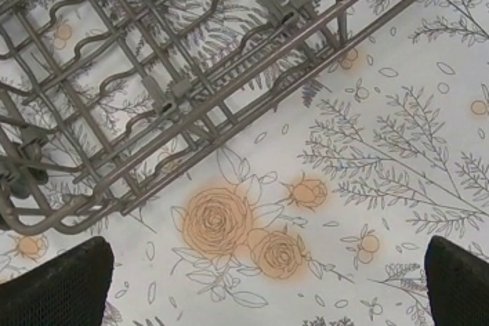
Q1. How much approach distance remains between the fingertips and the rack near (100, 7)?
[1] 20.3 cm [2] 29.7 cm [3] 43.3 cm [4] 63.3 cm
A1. 1

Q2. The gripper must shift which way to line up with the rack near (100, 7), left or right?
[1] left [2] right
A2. 1

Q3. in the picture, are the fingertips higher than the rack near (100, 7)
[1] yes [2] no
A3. 2

